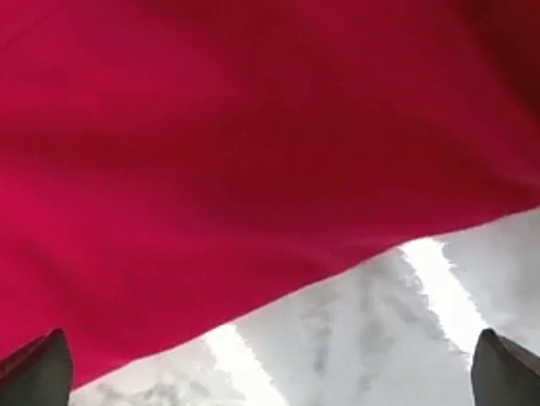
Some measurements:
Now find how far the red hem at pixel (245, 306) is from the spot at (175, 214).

0.028 m.

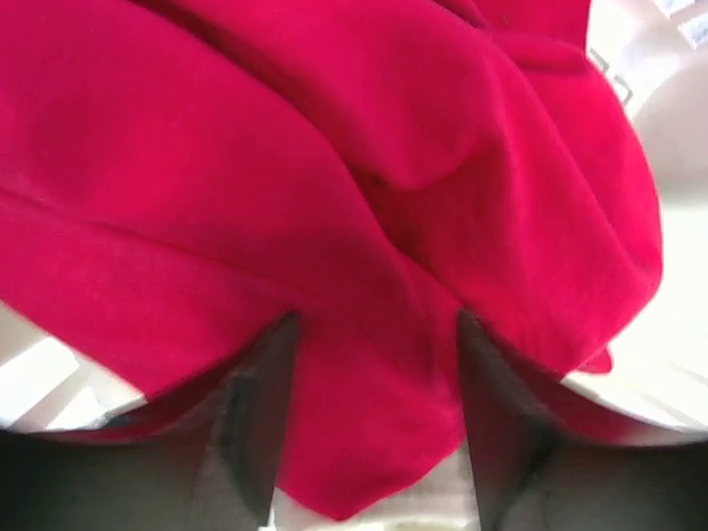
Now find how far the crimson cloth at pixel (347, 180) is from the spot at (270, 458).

0.067 m.

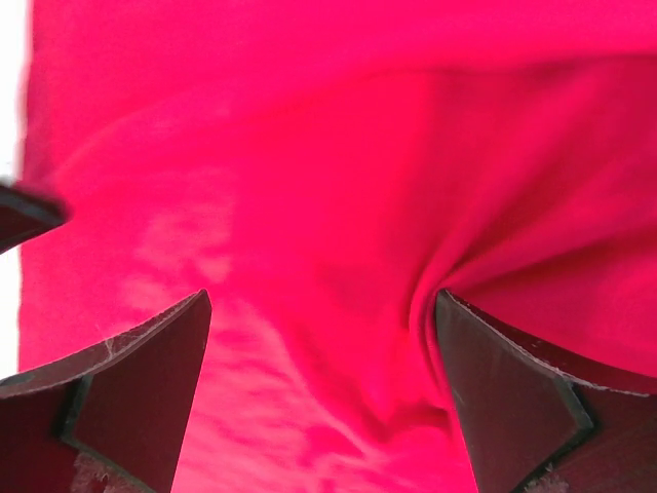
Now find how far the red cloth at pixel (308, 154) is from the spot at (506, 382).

0.110 m.

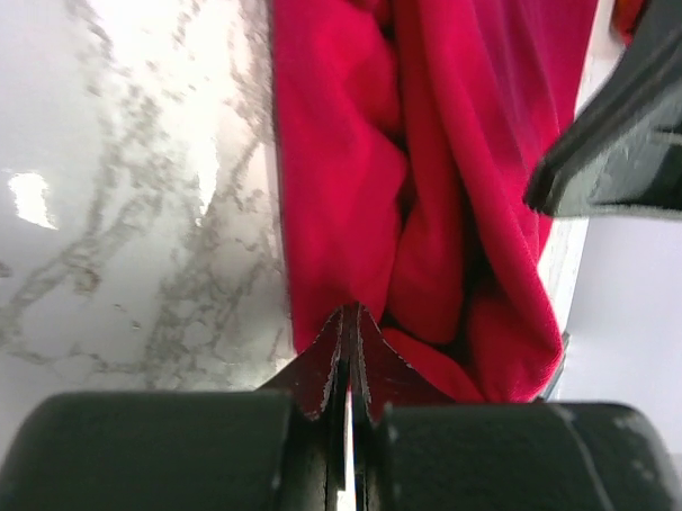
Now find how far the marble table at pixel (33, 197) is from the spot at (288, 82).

0.067 m.

